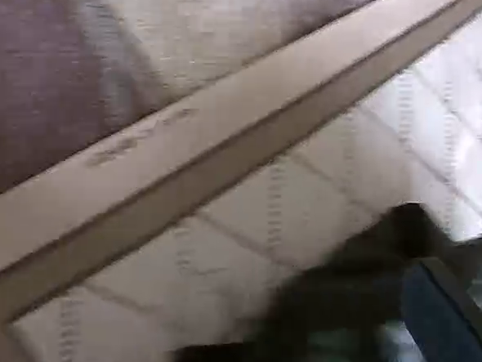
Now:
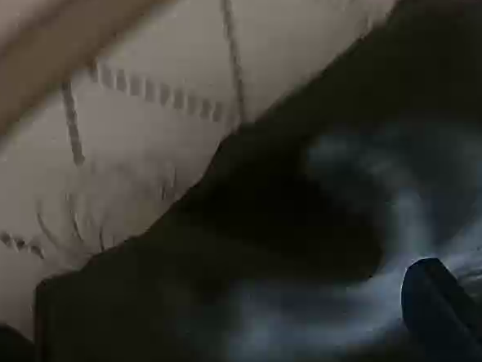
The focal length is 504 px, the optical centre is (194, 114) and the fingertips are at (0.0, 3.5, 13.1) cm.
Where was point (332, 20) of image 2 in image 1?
[335, 206]
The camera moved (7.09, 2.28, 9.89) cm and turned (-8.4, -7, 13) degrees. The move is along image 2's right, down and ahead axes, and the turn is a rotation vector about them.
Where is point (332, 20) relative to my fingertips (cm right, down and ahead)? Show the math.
Same point in image 1: (335, 206)
Lens distortion: small
Without the rotation = (335, 206) rotated by (8.4, 7, -13) degrees = (411, 92)
Parallax in x = 411 - 332 = 79 px
Pixels from centre = 411 - 194 = 217 px
Depth = (focal length * move right - pixels from centre * move ahead) / parallax = (504 * 7.09 - 217 * 9.89) / 79 = (3573.36 - 2146.13) / 79 = 1427.23 / 79 = 18.1 cm
Right of the camera ~ 5.2 cm
Down from the camera ~ -3.5 cm
Offset = (right, down, depth) - fingertips = (5.2, -3.5, 18.1) - (0.0, 3.5, 13.1) = (5.2, -7.0, 5.0) cm
Is that point where the fingertips would close? no
